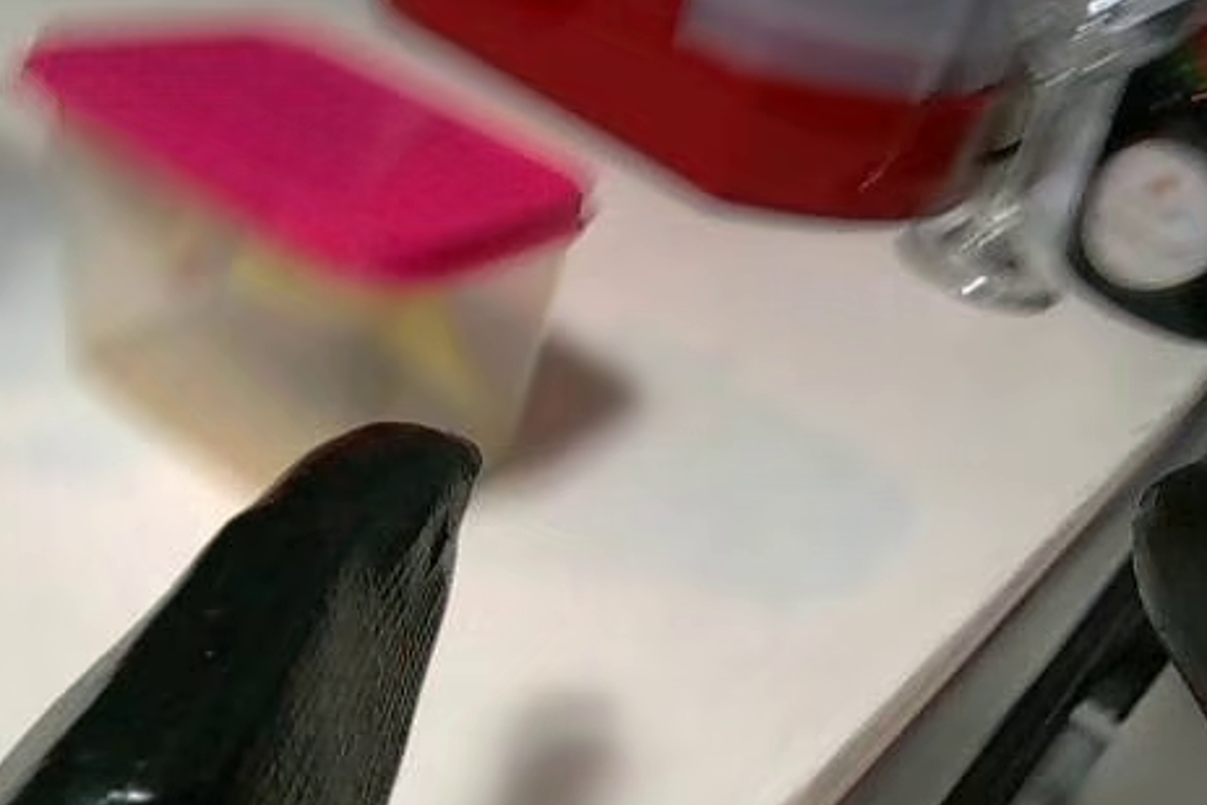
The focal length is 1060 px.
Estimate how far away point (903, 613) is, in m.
0.234
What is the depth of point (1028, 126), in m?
0.398
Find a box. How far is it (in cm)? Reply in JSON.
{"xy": [288, 246], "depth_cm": 17.0}
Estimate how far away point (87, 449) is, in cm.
20.7
